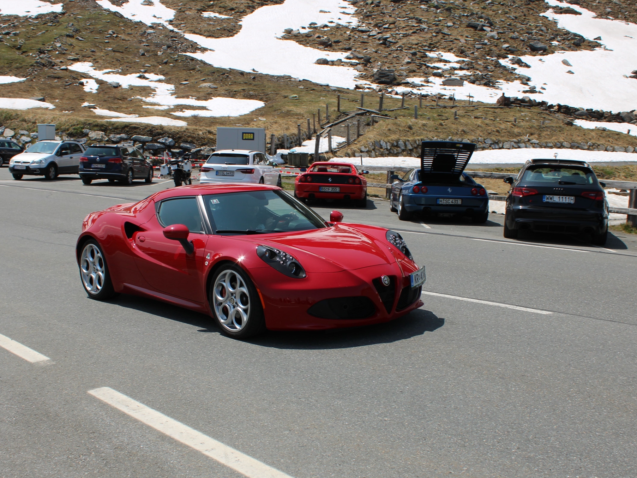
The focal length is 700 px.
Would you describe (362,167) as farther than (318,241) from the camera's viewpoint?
Yes

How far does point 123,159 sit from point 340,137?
18688 millimetres

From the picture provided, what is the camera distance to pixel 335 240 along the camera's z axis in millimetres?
6285

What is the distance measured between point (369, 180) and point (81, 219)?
1418cm

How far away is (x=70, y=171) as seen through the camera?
1223 inches

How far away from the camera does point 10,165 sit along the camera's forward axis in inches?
1128

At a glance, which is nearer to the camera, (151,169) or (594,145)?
(151,169)

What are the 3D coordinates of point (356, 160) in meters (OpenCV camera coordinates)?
(1.91, -4.00, 35.89)

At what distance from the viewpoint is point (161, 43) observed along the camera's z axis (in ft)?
259

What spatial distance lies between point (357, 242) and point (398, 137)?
36598 millimetres

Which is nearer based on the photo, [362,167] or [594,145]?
[362,167]

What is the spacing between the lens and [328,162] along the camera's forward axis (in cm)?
2032

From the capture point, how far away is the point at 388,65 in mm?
79542

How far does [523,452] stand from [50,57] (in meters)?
74.6

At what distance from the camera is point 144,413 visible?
4.20m

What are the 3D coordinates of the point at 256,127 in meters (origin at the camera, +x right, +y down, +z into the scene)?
(-4.09, -7.34, 46.46)

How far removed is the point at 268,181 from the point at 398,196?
19.0 ft

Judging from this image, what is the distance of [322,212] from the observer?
58.8 feet

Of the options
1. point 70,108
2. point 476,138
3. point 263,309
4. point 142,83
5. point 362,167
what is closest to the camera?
point 263,309

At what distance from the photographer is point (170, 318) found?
6.55m

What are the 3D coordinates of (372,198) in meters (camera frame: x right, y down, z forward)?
(1.77, -1.31, 23.16)

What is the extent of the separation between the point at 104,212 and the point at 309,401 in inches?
159

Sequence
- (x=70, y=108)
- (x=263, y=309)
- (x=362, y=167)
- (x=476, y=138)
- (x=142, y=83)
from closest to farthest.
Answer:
(x=263, y=309) < (x=362, y=167) < (x=476, y=138) < (x=70, y=108) < (x=142, y=83)
